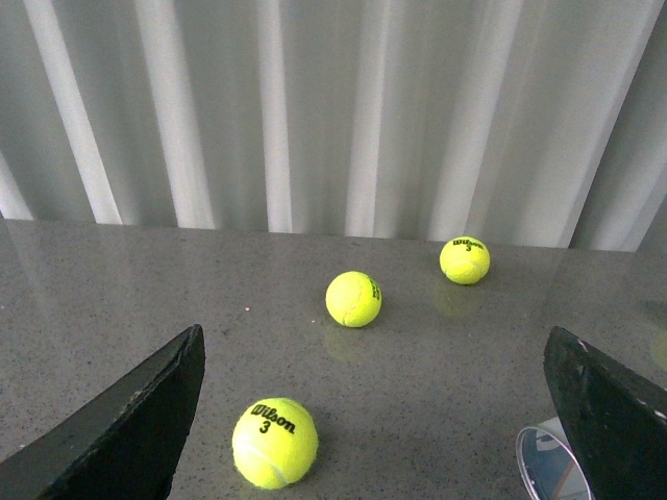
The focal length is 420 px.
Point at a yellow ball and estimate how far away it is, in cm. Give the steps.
Position in the image: (274, 440)
Edges: (232, 443), (317, 443)
Apparent span = 317 − 232 = 85 px
True span ≈ 6.6 cm
Depth = focal length × true span ÷ apparent span = 420 × 6.6 ÷ 85 = 32.6 cm
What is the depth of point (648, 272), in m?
0.672
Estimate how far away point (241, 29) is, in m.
0.557
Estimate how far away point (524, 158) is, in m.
0.648
